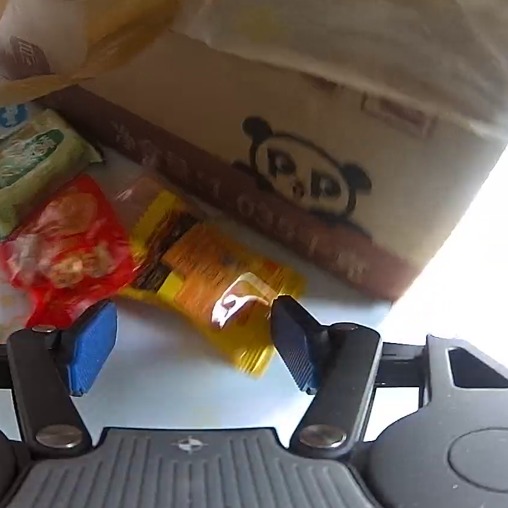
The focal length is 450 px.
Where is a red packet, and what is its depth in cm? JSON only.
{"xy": [68, 256], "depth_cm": 17.5}
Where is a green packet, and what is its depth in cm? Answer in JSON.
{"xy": [2, 188], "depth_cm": 19.9}
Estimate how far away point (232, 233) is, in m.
0.19
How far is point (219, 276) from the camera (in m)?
0.17
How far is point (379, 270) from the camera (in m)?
0.15
